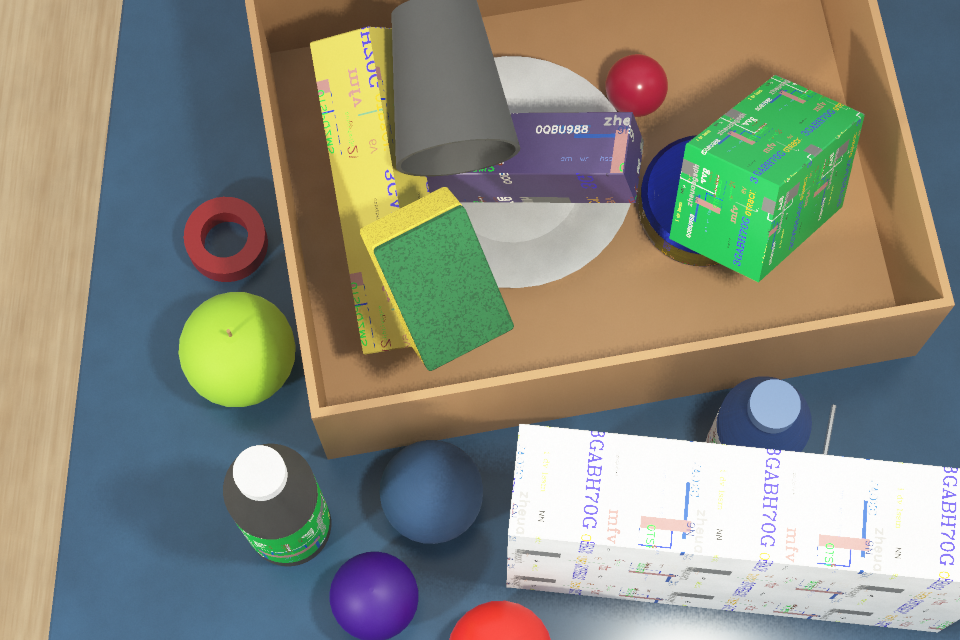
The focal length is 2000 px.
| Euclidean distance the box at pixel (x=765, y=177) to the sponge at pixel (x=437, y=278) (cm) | 21 |
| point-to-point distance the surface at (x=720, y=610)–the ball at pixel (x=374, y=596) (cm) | 23 |
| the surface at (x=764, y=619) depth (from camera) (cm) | 129 |
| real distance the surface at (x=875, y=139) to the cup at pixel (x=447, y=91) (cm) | 30 |
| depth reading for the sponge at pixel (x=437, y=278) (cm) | 120 |
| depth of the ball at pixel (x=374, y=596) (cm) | 124 |
